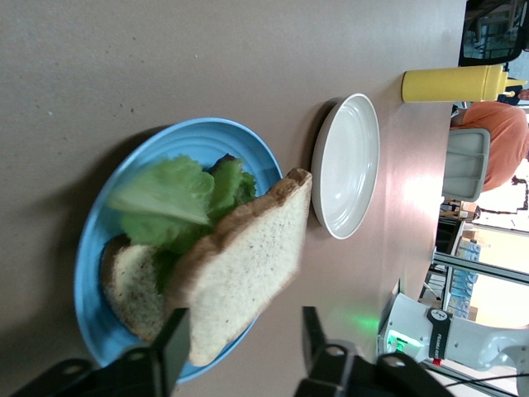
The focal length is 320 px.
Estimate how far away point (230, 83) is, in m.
0.27
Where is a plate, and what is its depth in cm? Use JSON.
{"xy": [344, 169], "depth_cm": 47.7}
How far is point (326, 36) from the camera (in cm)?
38.6
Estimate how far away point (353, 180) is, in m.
0.51
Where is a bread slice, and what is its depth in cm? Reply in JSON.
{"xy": [232, 273], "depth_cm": 20.4}
